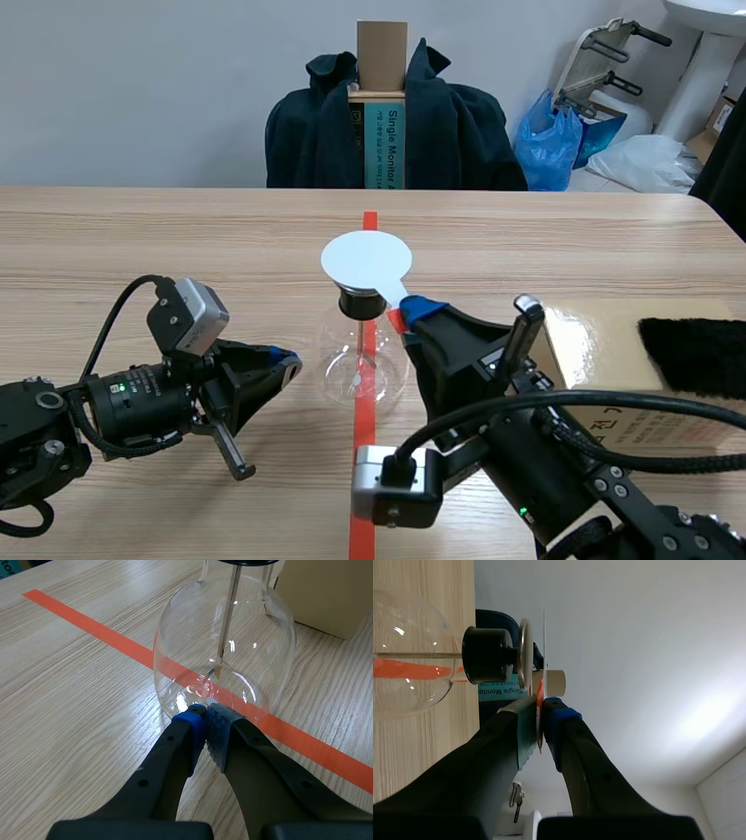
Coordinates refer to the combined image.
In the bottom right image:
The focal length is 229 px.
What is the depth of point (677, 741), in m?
1.70
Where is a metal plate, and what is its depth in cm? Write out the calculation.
Position in the image: (523, 654)
Edges: (525, 618), (525, 690)
Span in pixels = 690 - 618 = 72 px
Actual span ≈ 4.6 cm
Depth = focal length × actual span / span in pixels = 229 × 4.6 / 72 = 14.6 cm
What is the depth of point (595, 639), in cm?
100.3
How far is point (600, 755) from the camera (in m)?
0.08
